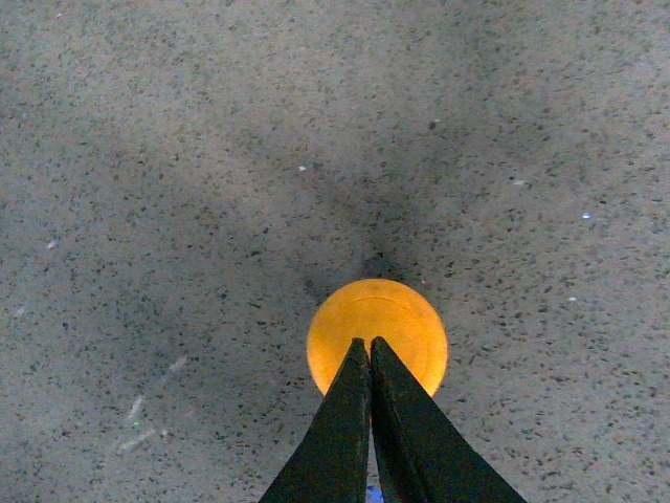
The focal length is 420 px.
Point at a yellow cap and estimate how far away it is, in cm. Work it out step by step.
Location: (366, 309)
Endpoints: (308, 336), (446, 337)
Apparent size = √((446 - 308)² + (337 - 336)²) = 138 px
Real size ≈ 3.9 cm
Depth = focal length × real size / apparent size = 420 × 3.9 / 138 = 11.9 cm
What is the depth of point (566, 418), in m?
0.17
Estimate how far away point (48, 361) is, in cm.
20.1
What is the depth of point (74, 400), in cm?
19.7
